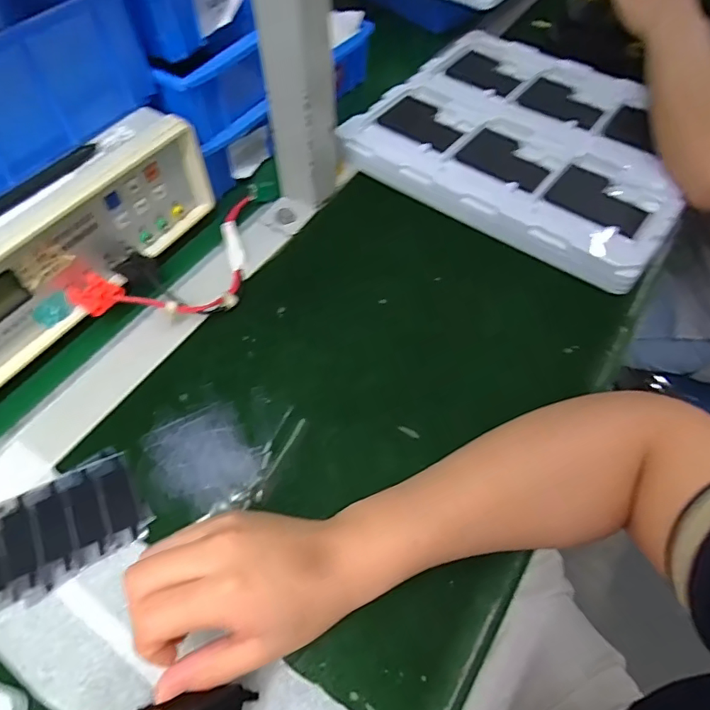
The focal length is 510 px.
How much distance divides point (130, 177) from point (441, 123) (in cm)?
32.5

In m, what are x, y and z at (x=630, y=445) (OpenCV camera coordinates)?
(0.156, 0.051, 0.289)

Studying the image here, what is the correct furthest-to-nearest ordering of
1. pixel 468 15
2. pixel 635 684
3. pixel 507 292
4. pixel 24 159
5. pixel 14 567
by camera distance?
pixel 468 15 → pixel 635 684 → pixel 507 292 → pixel 24 159 → pixel 14 567

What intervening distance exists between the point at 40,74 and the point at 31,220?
9.6 cm

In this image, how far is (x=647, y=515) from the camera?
0.919ft

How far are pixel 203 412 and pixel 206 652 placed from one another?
0.574 feet

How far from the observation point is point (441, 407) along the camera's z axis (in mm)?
373

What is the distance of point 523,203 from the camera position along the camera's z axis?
1.537 feet

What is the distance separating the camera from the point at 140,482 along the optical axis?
35.0 centimetres

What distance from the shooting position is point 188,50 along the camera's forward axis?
0.410m

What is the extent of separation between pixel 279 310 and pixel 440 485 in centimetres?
21.1

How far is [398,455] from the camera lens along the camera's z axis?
35.9 centimetres

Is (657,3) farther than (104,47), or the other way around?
(657,3)

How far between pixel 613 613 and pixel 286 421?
16.58 inches

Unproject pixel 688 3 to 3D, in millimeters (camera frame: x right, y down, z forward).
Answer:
(332, -350, 509)

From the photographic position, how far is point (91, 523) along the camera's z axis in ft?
1.091

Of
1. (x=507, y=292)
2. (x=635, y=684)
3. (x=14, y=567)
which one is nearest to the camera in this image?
(x=14, y=567)

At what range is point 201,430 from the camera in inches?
14.65

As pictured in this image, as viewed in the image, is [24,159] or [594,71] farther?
[594,71]

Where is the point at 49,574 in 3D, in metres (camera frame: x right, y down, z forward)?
(-0.189, 0.136, 0.317)

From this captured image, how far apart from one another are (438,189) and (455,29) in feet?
1.084

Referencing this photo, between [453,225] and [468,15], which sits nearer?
[453,225]

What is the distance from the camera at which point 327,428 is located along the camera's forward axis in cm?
36.7
